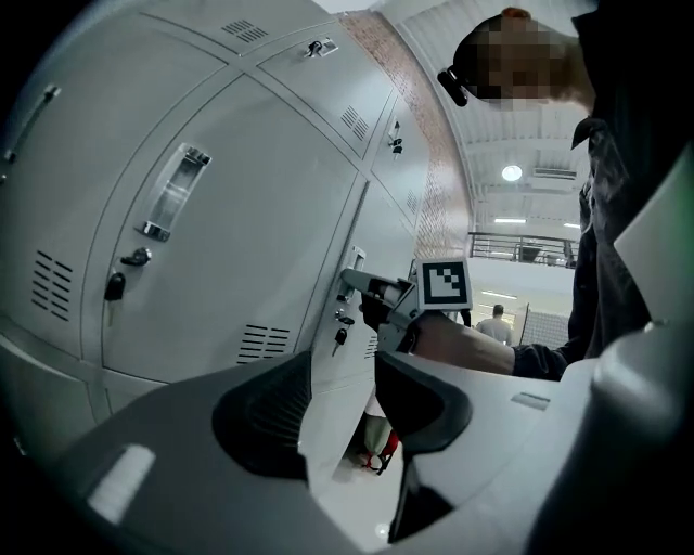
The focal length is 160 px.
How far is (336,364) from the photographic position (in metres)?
0.32

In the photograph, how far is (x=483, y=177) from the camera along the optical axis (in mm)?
3795

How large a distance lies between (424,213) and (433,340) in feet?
5.90

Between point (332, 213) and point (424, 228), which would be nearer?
point (332, 213)

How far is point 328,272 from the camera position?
273 mm

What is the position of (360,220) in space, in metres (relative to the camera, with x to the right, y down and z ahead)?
(0.024, -0.109, 0.311)

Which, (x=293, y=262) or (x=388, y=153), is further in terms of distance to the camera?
(x=388, y=153)

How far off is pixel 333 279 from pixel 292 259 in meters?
0.08

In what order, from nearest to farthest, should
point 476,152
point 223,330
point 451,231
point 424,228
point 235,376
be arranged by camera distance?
point 235,376
point 223,330
point 424,228
point 451,231
point 476,152

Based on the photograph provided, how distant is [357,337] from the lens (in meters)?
0.35

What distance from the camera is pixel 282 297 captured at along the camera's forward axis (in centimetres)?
22.1

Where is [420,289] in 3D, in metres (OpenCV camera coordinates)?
(0.089, 0.017, 0.192)

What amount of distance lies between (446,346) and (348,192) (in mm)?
291

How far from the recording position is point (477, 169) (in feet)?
12.10

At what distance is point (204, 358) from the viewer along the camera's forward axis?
15.0 centimetres

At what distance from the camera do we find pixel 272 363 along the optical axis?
73mm

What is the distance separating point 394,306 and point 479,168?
616.4cm

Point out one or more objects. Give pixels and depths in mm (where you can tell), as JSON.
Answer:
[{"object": "person", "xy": [496, 322]}, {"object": "handle", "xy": [355, 260], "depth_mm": 313}, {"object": "key", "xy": [338, 336], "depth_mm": 297}]
